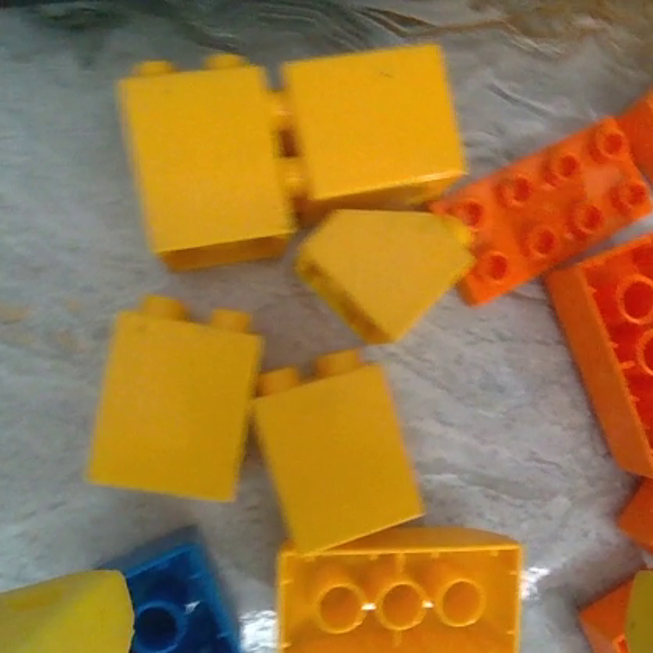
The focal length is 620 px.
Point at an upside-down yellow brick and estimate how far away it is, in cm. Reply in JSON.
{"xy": [399, 599], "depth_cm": 15.9}
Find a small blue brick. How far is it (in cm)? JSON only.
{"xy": [172, 617], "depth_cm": 15.0}
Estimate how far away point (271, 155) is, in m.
0.138
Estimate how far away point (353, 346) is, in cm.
17.5
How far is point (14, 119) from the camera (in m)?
0.156
